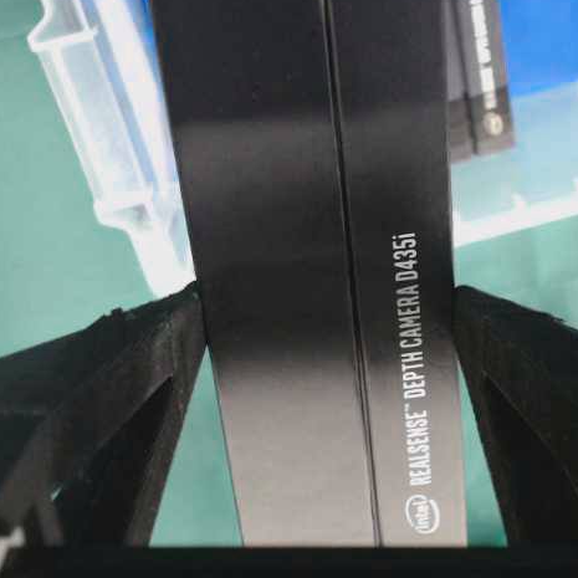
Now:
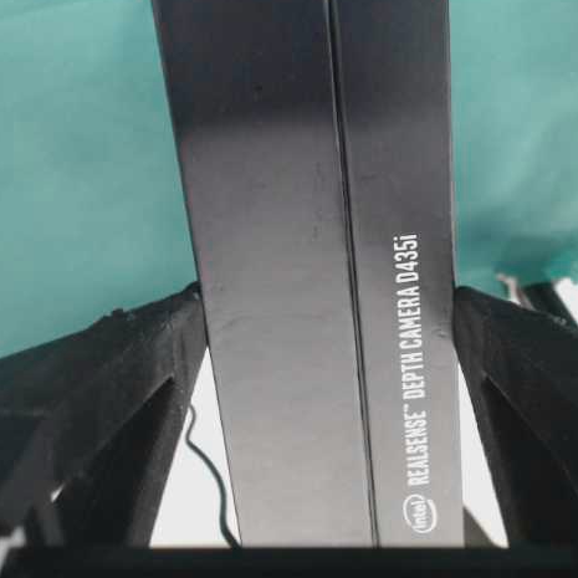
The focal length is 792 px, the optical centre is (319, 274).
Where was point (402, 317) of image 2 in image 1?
moved
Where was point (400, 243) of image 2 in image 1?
moved
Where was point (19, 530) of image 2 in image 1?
on the gripper
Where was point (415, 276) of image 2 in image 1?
moved
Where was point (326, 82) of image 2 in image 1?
moved
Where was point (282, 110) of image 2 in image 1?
moved
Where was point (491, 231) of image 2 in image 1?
hidden
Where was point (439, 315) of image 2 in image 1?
moved
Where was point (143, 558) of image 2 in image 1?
on the gripper
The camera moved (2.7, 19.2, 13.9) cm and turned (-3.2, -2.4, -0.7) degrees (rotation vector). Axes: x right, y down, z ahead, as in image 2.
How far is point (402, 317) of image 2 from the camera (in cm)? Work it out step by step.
Match in image 1: it moved, so can't triangulate
Estimated depth ≈ 16.1 cm
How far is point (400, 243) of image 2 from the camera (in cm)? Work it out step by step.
Match in image 1: it moved, so can't triangulate
Estimated depth ≈ 15.5 cm
